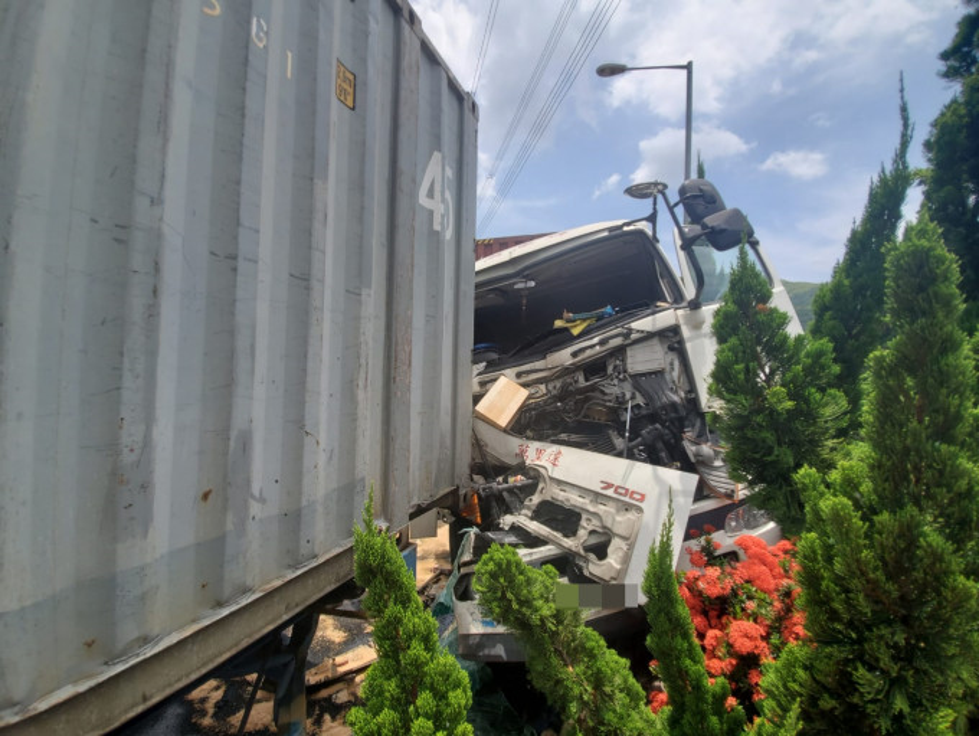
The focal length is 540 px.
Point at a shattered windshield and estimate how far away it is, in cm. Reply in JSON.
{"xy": [567, 294], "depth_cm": 421.0}
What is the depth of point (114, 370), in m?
1.205
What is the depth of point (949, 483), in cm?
151.4
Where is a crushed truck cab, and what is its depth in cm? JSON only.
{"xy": [605, 404], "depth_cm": 323.6}
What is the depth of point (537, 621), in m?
1.786
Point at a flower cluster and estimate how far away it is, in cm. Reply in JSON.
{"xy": [740, 611], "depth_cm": 224.3}
